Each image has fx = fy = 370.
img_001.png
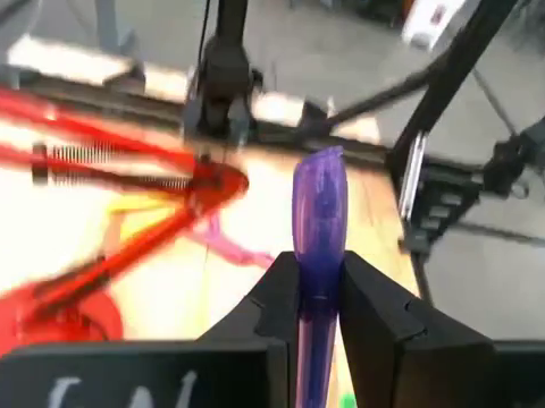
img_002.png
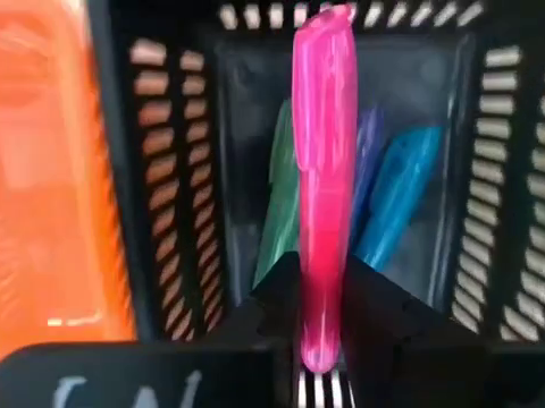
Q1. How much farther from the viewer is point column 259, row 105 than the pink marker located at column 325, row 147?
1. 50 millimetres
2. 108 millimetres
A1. 1.

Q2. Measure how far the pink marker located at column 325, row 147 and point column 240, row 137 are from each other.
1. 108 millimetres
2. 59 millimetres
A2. 2.

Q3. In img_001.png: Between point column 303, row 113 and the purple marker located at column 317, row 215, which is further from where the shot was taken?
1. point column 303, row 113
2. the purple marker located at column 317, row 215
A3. 1.

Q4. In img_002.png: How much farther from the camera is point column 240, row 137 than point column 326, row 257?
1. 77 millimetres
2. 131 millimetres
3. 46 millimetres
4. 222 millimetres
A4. 3.

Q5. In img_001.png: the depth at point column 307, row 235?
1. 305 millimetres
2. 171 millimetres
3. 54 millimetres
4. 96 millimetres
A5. 4.

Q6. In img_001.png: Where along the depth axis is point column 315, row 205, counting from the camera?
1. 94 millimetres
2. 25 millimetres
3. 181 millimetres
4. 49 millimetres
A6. 1.

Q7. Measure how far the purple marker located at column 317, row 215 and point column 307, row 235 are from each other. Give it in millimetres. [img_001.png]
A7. 6 millimetres

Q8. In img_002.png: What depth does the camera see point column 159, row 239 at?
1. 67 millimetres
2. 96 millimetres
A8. 2.

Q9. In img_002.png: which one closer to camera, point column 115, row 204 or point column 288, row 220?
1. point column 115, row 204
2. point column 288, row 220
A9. 1.

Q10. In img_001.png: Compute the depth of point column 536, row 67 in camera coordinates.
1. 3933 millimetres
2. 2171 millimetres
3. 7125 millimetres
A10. 1.

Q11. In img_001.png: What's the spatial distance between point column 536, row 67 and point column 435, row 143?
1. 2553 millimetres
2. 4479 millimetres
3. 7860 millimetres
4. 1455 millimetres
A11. 1.

